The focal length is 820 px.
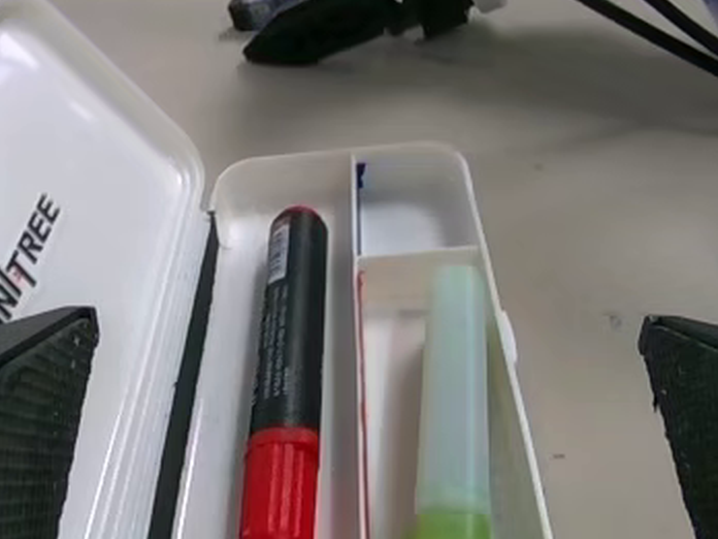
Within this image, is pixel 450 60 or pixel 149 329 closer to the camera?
pixel 149 329

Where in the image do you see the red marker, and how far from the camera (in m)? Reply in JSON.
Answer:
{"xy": [281, 391], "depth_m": 0.207}

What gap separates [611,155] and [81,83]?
18.2 cm

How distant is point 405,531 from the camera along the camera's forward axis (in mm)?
195

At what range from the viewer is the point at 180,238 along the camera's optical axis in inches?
9.94

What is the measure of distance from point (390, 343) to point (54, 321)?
0.497 feet

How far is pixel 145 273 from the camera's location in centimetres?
23.2

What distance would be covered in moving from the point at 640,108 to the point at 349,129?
11.1 centimetres

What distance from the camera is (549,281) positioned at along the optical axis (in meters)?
0.25

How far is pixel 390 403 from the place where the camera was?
22.1 centimetres

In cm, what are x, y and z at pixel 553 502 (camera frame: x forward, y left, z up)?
(19.3, -4.6, -5.5)

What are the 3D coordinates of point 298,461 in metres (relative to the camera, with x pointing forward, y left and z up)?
(0.196, 0.015, -0.047)

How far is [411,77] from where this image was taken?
1.146 feet

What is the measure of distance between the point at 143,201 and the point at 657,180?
6.78 inches

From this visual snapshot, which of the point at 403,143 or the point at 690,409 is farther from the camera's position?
the point at 403,143

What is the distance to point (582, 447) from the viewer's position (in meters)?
0.20

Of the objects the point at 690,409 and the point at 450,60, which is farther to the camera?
the point at 450,60

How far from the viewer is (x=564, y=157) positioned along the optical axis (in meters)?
0.30
